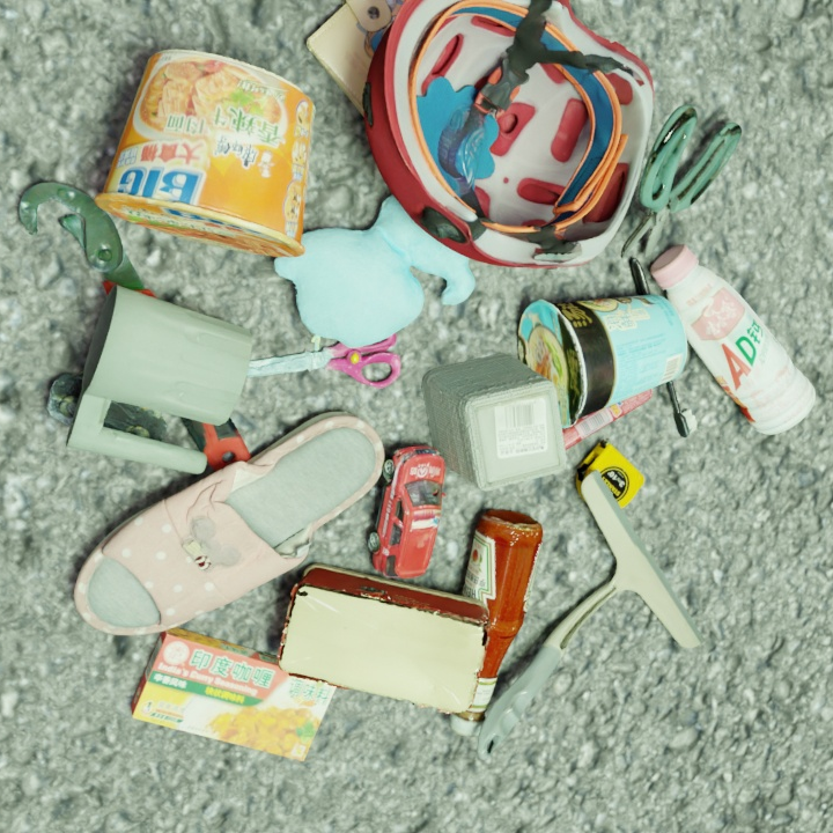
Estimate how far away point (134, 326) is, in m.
0.826
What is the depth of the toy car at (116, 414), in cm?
82.5
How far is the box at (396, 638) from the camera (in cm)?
89.1
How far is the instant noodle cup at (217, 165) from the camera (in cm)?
76.8
